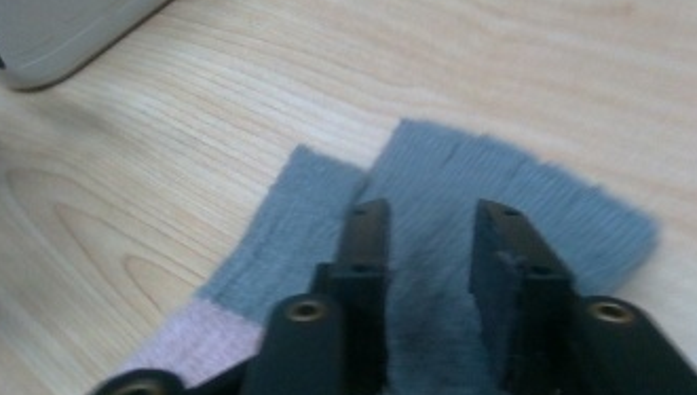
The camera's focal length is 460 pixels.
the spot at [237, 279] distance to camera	6 in
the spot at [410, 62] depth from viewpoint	9 in
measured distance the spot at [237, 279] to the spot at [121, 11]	8 in
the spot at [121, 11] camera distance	10 in
